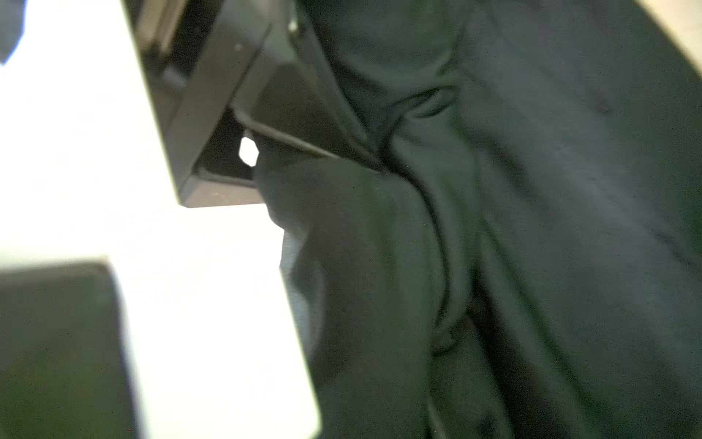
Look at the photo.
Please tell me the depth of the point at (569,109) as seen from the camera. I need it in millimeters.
Somewhere near 72 mm.
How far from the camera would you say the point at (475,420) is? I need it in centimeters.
I'd estimate 8.2 cm.
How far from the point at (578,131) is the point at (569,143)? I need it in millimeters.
That's roughly 4 mm.
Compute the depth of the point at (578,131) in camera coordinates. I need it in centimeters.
It's 7.0 cm away.
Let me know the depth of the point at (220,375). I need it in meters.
About 0.085 m from the camera.
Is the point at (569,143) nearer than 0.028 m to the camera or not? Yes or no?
No
